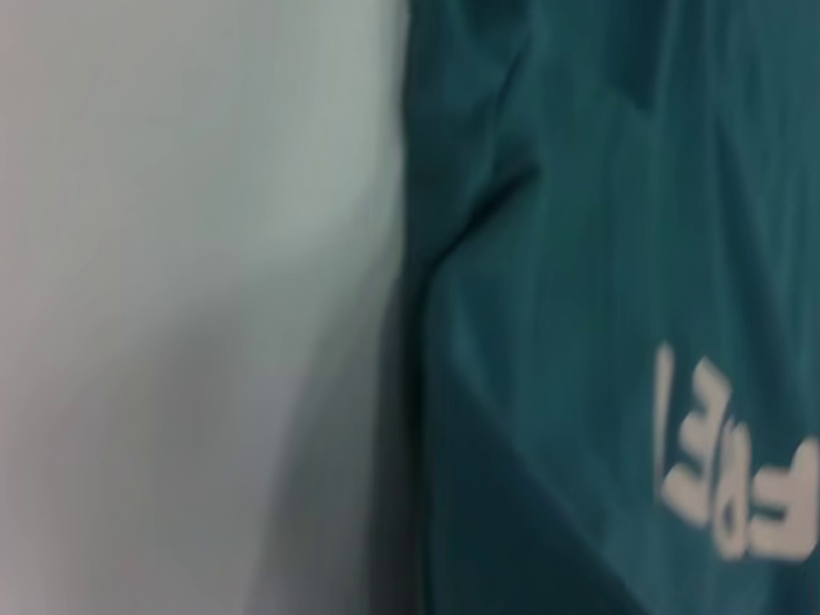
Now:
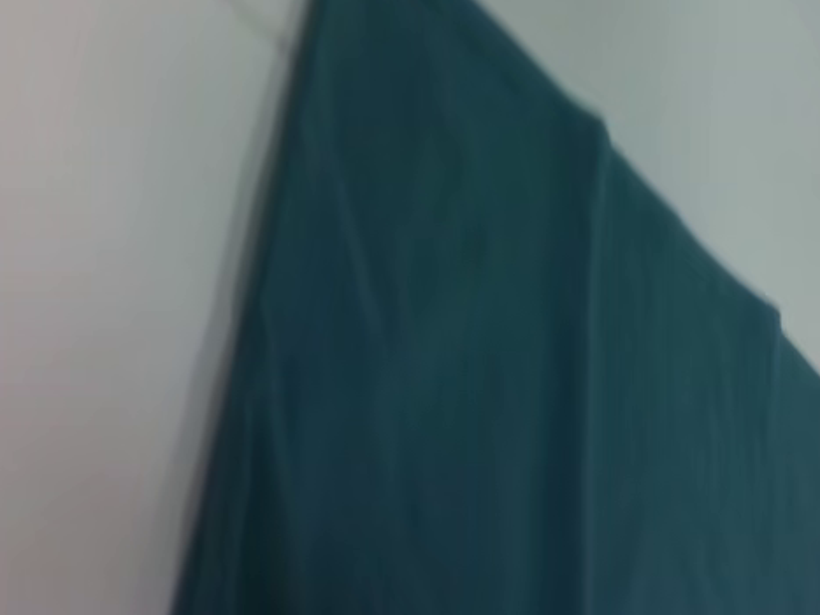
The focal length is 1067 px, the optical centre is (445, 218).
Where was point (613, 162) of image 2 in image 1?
out of view
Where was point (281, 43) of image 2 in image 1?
out of view
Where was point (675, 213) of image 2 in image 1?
out of view
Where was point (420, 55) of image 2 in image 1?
out of view
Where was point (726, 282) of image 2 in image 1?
out of view
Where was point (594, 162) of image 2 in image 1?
out of view
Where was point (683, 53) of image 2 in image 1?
out of view
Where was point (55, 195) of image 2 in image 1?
out of view
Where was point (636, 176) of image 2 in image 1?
out of view
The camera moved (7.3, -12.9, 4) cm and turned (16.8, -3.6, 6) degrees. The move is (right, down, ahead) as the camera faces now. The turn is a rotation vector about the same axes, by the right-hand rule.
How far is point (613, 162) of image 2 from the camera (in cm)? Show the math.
In image 1: out of view, so can't triangulate
Estimated depth ≈ 53.8 cm
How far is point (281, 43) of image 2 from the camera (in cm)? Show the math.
In image 1: out of view, so can't triangulate
Estimated depth ≈ 36.2 cm
